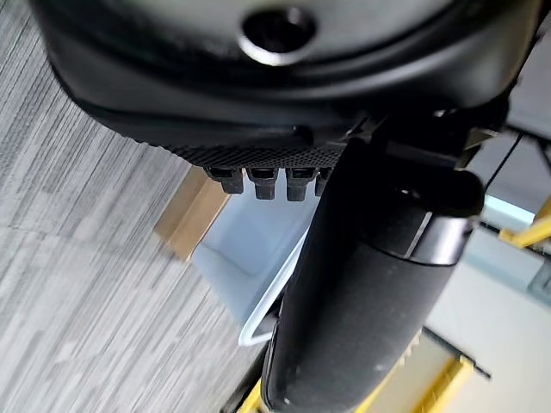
How far away does point <177, 324> sit from the point where this was shot? Report lengths in m.
about 1.168 meters
What is the distance between the camera and point <28, 239>? Report lengths in m.
about 0.533 meters
Find the distance between point <483, 25> and the camera. Report lengths in m.
about 0.042 meters
Find the real distance, not the image one, between point <95, 392> and point <177, 324>. Report lengths in m.
about 0.355 meters
Estimate the camera's range to point <95, 392>. Report lengths in m.
about 0.978 meters
Compare the depth of point <527, 231> and point <368, 336>; which is closer to the camera?
point <368, 336>
What's the as-the-crow-flies distance from point <368, 336> to point <527, 231>? Report lengths in m.
about 1.253 meters
What is the distance between point <178, 346> and point <28, 239>, measured point to point? Report lengths in m.
about 0.949 meters
